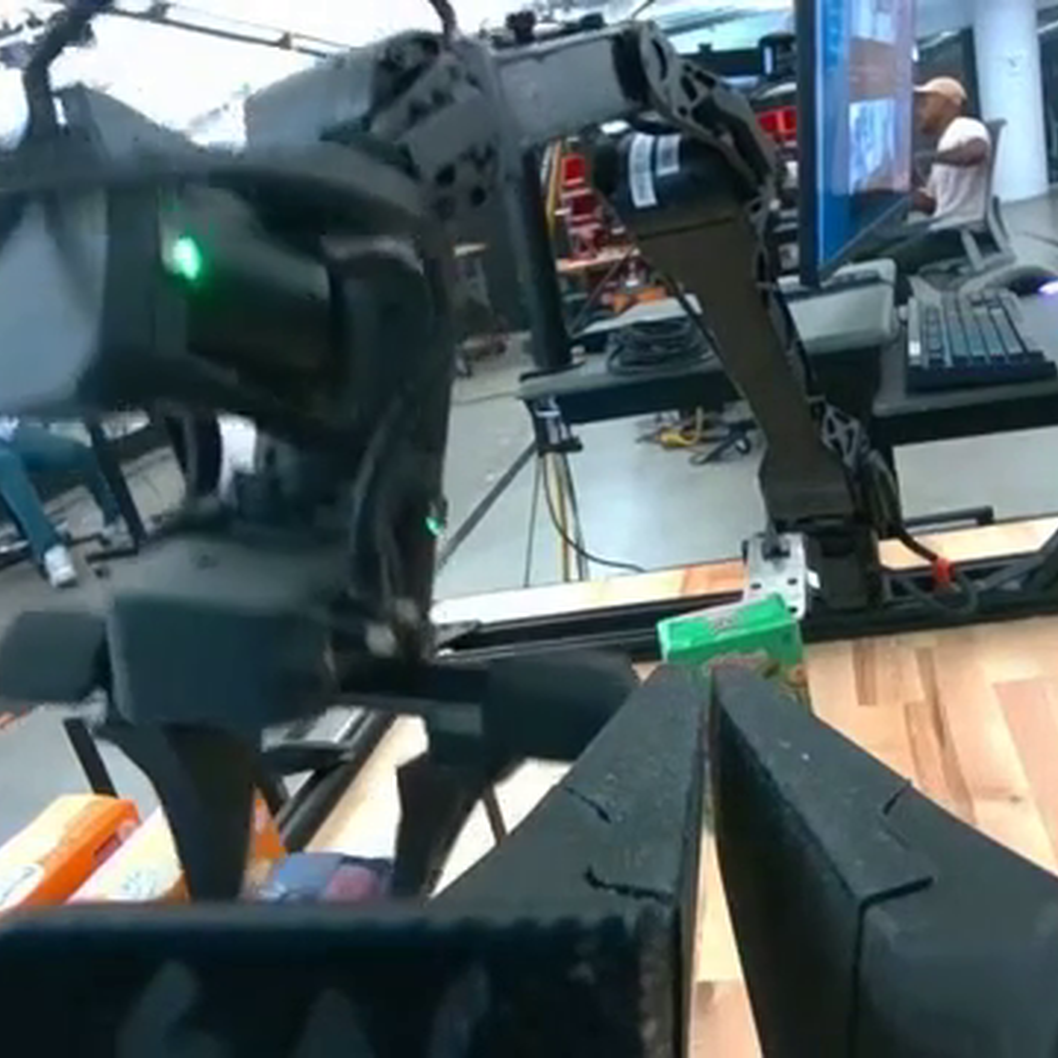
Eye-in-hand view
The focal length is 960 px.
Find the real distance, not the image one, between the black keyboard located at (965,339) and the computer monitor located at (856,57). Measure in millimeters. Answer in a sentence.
Going straight from the black keyboard located at (965,339) to the computer monitor located at (856,57) covers 355 mm.

